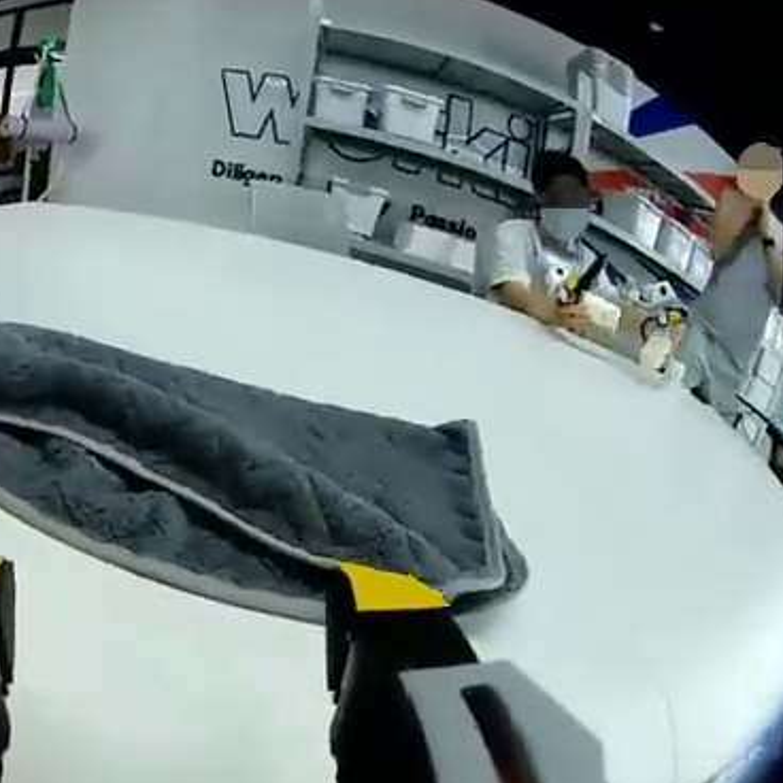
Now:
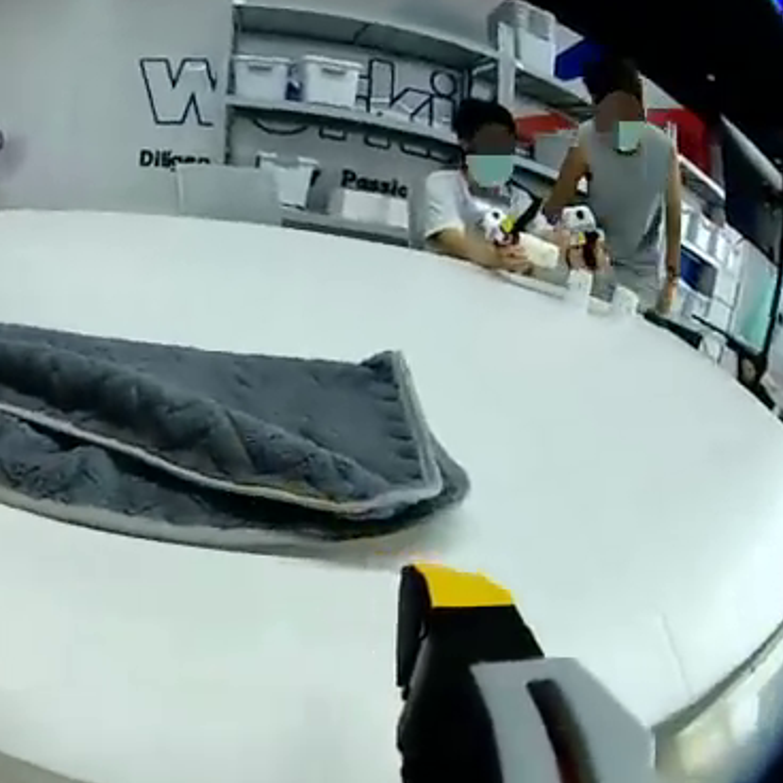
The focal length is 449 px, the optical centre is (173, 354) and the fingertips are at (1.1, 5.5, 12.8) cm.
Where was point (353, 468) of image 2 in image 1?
[424, 548]
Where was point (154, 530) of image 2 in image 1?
[223, 592]
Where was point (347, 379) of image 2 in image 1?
[420, 444]
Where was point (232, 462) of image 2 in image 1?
[309, 530]
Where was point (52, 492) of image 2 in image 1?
[117, 538]
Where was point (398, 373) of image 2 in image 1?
[473, 445]
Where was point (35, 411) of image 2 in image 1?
[104, 444]
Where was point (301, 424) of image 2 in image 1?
[375, 491]
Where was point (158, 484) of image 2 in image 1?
[229, 542]
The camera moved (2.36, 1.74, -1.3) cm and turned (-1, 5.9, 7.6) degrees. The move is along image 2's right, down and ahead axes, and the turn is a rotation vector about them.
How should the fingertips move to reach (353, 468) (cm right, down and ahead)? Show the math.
Same point in image 1: (424, 548)
Lens distortion: too large to triangulate
Depth ≈ 19.4 cm
Right of the camera ≈ 8.5 cm
Down from the camera ≈ 5.4 cm
Offset = (right, down, depth) - fingertips = (8.5, 5.4, 19.4) - (1.1, 5.5, 12.8) = (7.4, -0.1, 6.6) cm
Between the fingers? no
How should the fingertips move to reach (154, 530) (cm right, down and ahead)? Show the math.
Same point in image 1: (223, 592)
Lens distortion: too large to triangulate
Depth ≈ 18.7 cm
Right of the camera ≈ -0.8 cm
Down from the camera ≈ 7.8 cm
Offset = (right, down, depth) - fingertips = (-0.8, 7.8, 18.7) - (1.1, 5.5, 12.8) = (-1.9, 2.3, 5.9) cm
Between the fingers? no
